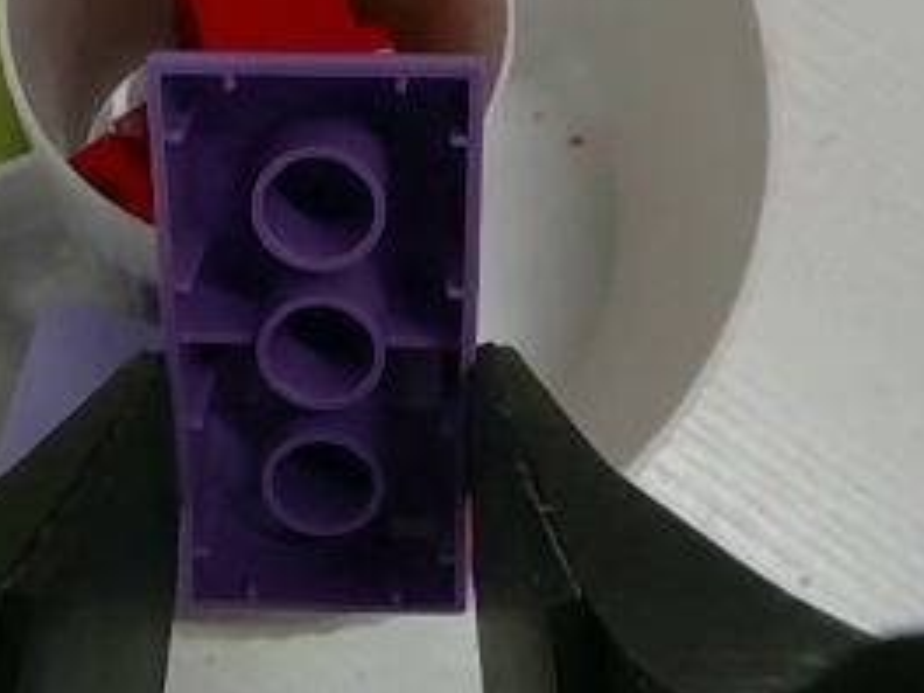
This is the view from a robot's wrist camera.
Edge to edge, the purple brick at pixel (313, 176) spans 0.031 m.
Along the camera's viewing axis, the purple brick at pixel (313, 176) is 0.137 m out.
